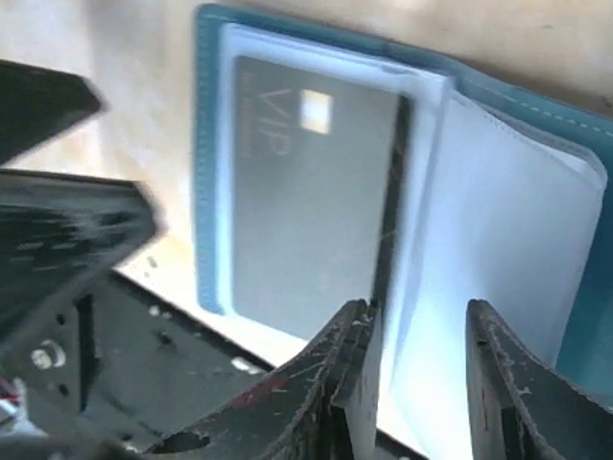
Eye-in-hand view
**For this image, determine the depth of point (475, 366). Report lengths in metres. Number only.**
0.122

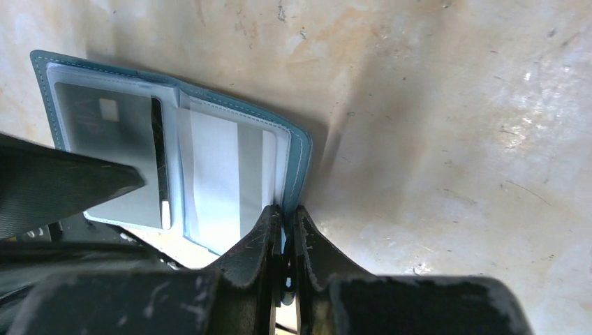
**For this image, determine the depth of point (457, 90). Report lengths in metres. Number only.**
0.102

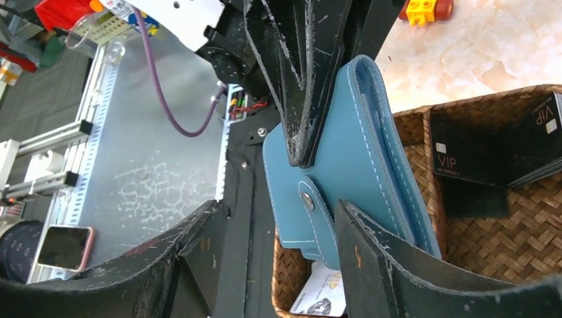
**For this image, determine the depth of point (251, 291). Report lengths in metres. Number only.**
0.426

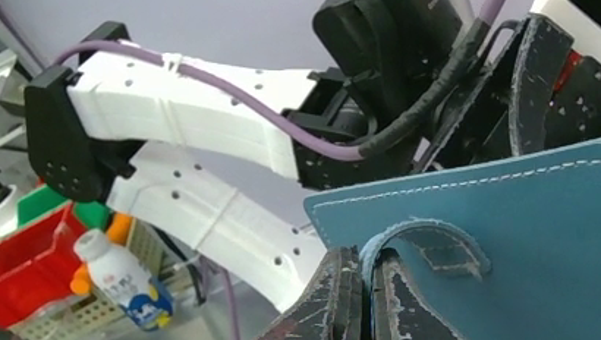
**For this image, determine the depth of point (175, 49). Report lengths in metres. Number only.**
0.781

